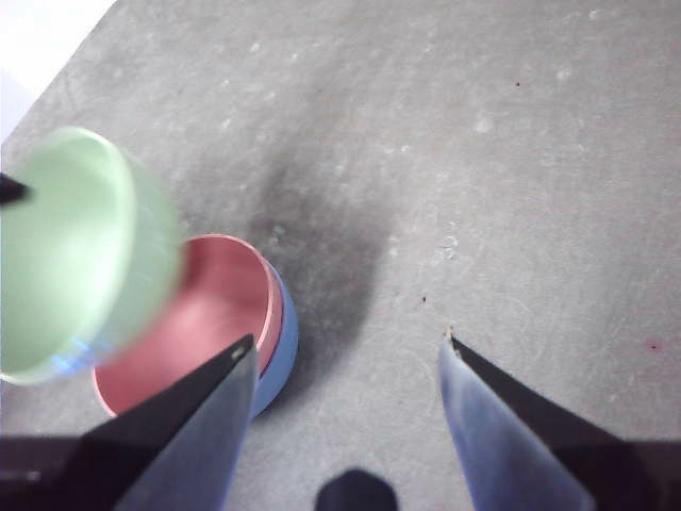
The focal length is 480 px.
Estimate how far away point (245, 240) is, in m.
0.490
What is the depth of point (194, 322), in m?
0.424
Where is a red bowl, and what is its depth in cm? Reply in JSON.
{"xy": [228, 298], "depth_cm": 42.2}
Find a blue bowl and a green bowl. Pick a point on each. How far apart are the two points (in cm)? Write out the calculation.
Blue bowl: pixel (270, 383), depth ≈ 33.7 cm
Green bowl: pixel (90, 252), depth ≈ 35.0 cm
Difference in the image plane ≈ 16.1 cm
Depth difference = 35.0 - 33.7 = 1.3 cm
Distance = √(difference in the image plane² + depth difference²) = √(16.1² + 1.3²) = 16.2 cm
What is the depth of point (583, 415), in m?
0.310
